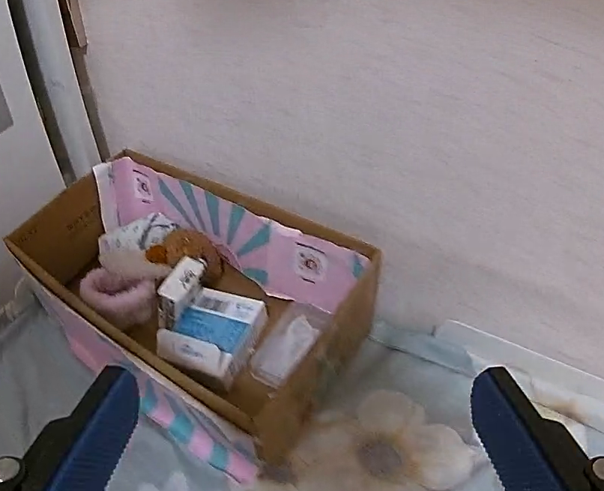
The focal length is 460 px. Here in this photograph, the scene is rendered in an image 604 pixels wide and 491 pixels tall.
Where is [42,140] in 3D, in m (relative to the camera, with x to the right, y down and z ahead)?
(-0.266, -0.106, 0.408)

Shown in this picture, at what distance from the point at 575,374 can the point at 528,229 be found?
0.136 meters

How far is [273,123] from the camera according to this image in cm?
32.7

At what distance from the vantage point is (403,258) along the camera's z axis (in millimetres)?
337

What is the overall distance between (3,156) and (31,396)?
0.229 metres

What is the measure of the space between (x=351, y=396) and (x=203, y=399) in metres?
0.136

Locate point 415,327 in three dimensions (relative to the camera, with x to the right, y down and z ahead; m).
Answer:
(0.095, 0.069, 0.375)

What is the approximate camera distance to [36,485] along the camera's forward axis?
62 mm

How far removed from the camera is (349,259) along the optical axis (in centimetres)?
33.5

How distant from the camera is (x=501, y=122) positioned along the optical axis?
233mm

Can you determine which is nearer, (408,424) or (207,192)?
(408,424)

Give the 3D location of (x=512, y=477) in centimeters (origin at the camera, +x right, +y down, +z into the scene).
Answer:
(4.5, 5.0, 8.2)

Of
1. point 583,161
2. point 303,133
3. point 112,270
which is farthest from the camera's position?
point 112,270

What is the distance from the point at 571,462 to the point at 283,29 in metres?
0.280

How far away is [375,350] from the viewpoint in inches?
14.68

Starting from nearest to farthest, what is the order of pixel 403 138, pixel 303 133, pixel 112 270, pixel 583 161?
pixel 583 161 → pixel 403 138 → pixel 303 133 → pixel 112 270

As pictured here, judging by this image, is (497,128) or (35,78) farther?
(35,78)

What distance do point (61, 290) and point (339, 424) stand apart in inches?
9.06

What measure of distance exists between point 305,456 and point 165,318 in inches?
6.32

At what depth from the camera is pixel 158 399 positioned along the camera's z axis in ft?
1.023

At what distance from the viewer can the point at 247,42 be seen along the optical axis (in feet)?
0.964

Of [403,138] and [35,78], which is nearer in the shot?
[403,138]

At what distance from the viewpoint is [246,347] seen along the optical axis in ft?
1.157
